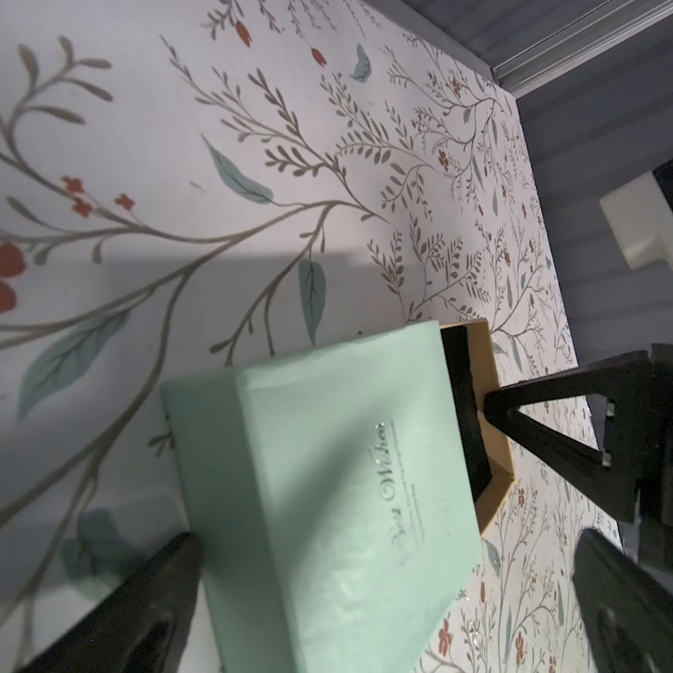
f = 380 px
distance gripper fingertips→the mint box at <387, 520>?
about 0.8 centimeters
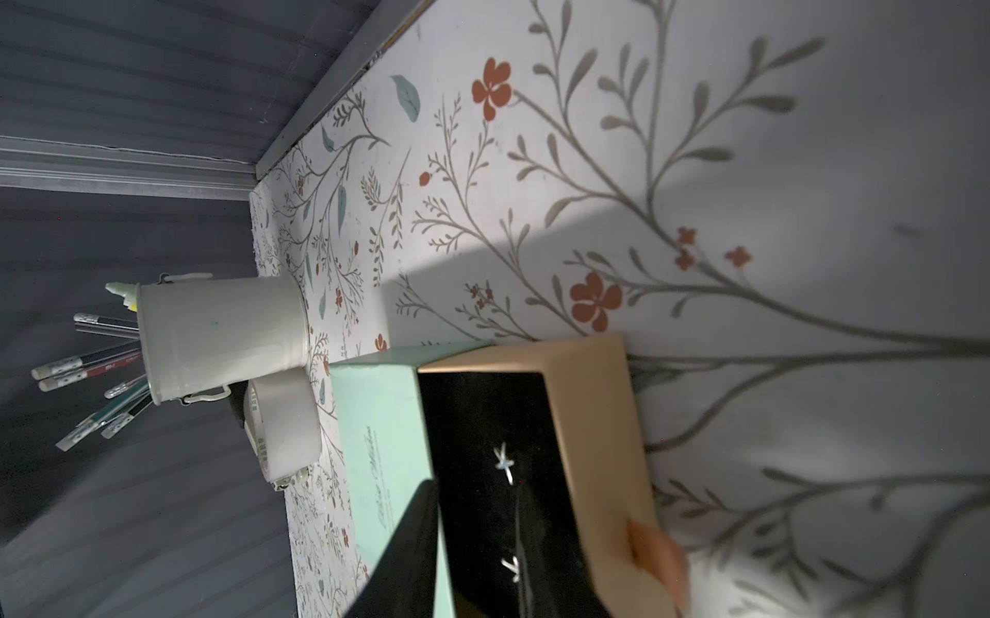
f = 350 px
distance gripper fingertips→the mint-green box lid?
about 3.7 centimeters
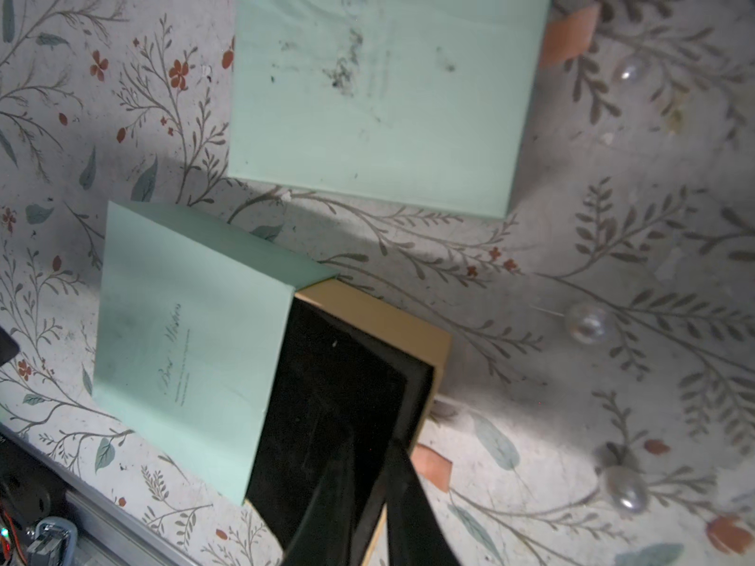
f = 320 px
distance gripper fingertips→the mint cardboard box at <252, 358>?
about 5.3 centimeters
